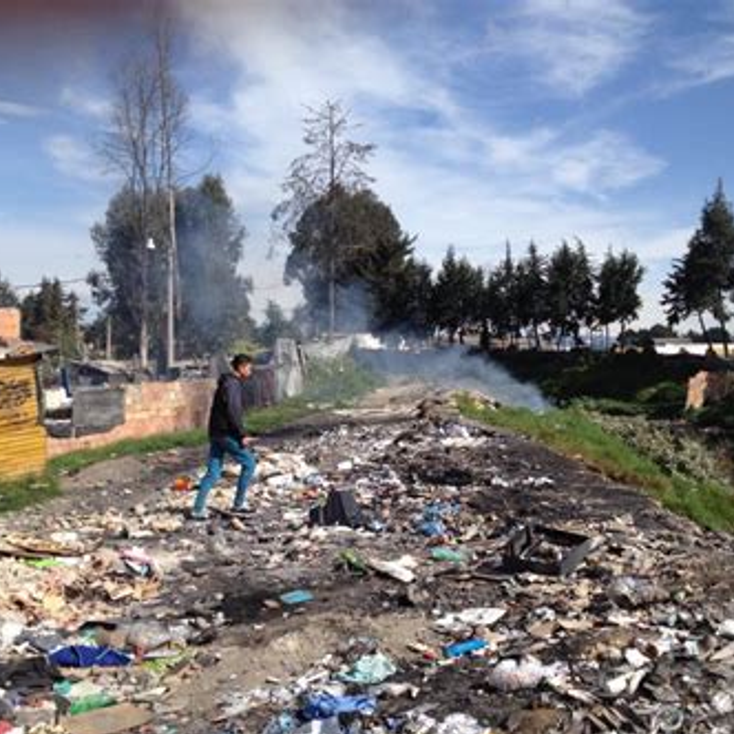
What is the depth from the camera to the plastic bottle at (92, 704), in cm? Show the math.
Opposite edges: (68, 709), (114, 697)
Physical size across the view ≈ 23.9 cm
Apparent size = √((114 - 68)² + (709 - 697)²) = 48 px
Focal length ≈ 860 px
Depth = focal length × physical size / apparent size = 860 × 23.9 / 48 = 428.2 cm
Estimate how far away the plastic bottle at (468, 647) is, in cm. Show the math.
Opposite edges: (443, 653), (488, 642)
Physical size across the view ≈ 25.2 cm
Apparent size = √((488 - 443)² + (653 - 642)²) = 46 px
Depth = focal length × physical size / apparent size = 860 × 25.2 / 46 = 471.1 cm
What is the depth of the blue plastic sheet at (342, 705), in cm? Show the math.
Opposite edges: (299, 707), (375, 701)
Physical size across the view ≈ 35.5 cm
Apparent size = √((375 - 299)² + (707 - 701)²) = 76 px
Depth = focal length × physical size / apparent size = 860 × 35.5 / 76 = 401.7 cm
